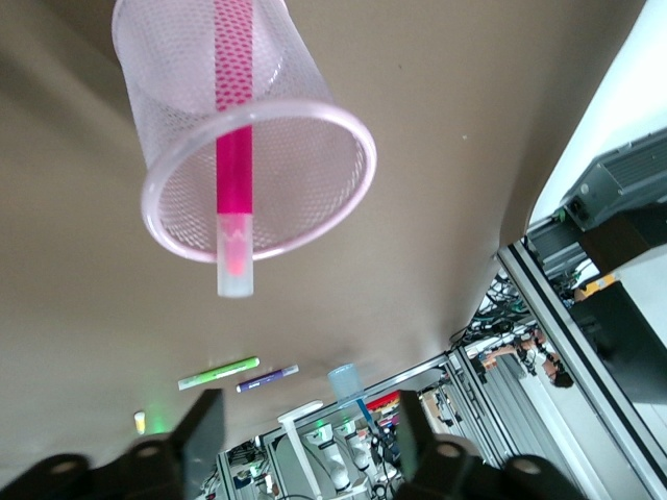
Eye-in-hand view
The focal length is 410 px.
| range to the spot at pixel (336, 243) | 444 mm |
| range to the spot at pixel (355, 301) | 665 mm |
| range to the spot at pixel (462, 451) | 111 mm |
